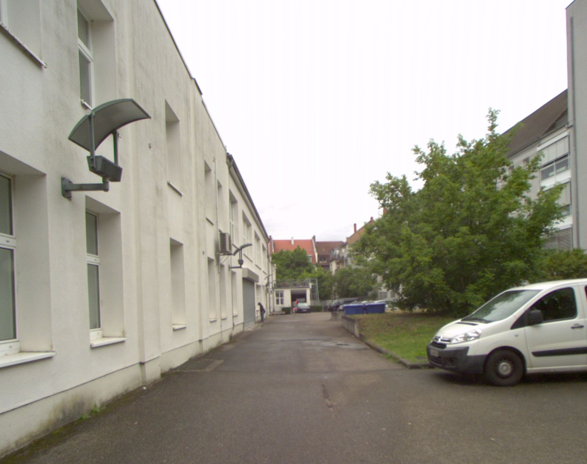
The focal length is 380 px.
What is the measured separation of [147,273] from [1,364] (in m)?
3.51

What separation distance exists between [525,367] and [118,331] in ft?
23.5

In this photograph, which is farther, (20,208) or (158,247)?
(158,247)

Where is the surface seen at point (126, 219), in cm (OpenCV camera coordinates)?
(-311, -19, 730)

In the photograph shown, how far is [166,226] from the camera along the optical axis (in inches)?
375

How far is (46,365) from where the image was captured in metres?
4.59

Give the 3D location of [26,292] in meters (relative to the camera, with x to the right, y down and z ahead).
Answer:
(-3.31, 0.77, 4.74)

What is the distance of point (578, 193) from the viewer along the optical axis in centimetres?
2435

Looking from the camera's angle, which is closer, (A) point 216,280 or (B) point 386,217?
(A) point 216,280

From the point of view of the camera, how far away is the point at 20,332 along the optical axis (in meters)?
4.65

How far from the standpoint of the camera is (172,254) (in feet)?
34.8

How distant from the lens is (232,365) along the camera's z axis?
10.2 metres

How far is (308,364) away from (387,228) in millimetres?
9373

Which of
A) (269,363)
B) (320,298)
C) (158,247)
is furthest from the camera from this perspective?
(320,298)

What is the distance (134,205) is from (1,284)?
3055mm

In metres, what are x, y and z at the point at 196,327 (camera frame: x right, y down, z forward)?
(-2.99, 2.92, 11.27)

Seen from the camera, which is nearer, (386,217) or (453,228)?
(453,228)

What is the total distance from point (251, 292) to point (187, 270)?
612 inches

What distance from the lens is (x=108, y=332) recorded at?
21.6 feet

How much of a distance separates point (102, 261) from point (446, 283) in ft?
43.6

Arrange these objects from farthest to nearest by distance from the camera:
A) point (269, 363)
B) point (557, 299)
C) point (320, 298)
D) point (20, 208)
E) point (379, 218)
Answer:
point (320, 298) → point (379, 218) → point (269, 363) → point (557, 299) → point (20, 208)

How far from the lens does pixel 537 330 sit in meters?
6.16

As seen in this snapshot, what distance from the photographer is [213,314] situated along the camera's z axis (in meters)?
14.1
